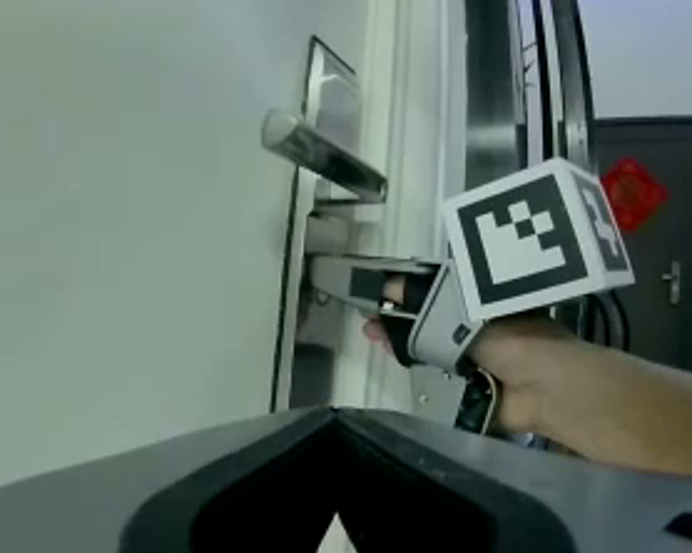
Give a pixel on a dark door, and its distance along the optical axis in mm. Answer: column 655, row 220, 2534mm
